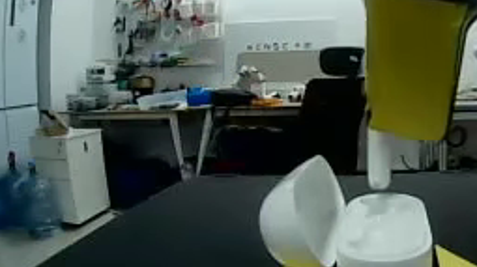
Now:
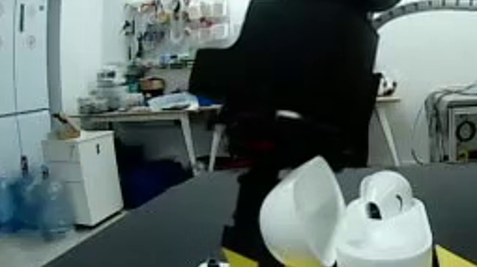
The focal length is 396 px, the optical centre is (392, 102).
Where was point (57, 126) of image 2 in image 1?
[45, 122]
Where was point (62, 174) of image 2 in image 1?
[49, 171]
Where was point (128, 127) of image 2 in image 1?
[116, 126]
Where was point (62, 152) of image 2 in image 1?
[50, 149]
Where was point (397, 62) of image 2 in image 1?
hidden
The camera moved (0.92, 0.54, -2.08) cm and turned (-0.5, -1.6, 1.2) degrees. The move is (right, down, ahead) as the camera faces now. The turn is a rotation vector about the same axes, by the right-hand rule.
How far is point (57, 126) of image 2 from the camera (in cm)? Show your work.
Match in image 1: (45, 122)
Lens distortion: too large to triangulate
Depth ≈ 193.2 cm
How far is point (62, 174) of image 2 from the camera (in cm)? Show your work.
Match in image 1: (49, 171)
Lens distortion: too large to triangulate
Depth ≈ 190.7 cm
